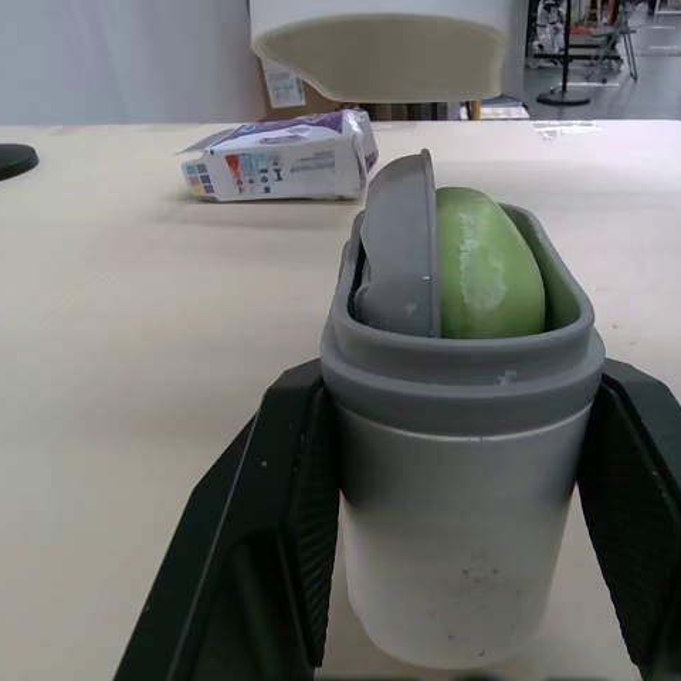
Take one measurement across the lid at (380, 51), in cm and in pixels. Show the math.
Real size ≈ 4.2 cm
Edges: (254, 51), (507, 51)
Size in pixels = 507 − 254 = 253 px
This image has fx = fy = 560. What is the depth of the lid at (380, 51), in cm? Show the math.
Distance = focal length × real size / size in pixels = 560 × 4.2 / 253 = 9.3 cm
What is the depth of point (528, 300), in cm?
8.2
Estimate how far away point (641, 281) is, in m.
0.261
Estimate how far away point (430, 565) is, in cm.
8.5
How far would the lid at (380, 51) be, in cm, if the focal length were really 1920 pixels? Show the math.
Distance = focal length × real size / size in pixels = 1920 × 4.2 / 253 = 31.9 cm
